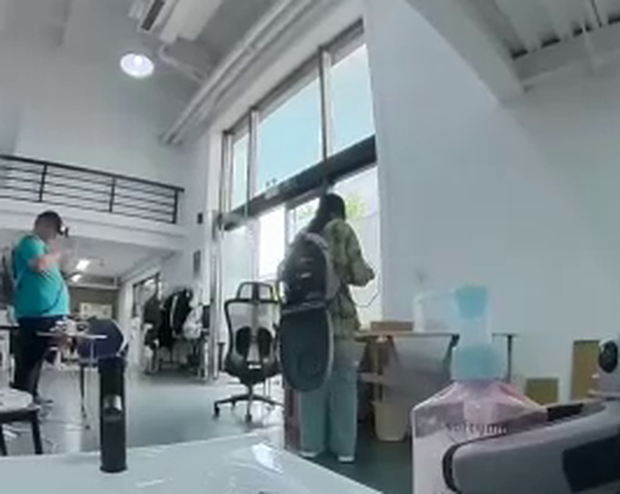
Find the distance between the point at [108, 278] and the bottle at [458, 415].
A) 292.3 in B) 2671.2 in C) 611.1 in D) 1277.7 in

A

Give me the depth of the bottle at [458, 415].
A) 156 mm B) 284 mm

A

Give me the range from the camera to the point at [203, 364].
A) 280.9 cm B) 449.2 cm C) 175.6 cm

B

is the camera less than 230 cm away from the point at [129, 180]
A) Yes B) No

B

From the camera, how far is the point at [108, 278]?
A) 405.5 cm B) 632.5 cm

B

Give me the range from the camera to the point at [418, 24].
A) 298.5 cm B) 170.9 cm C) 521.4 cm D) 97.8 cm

A

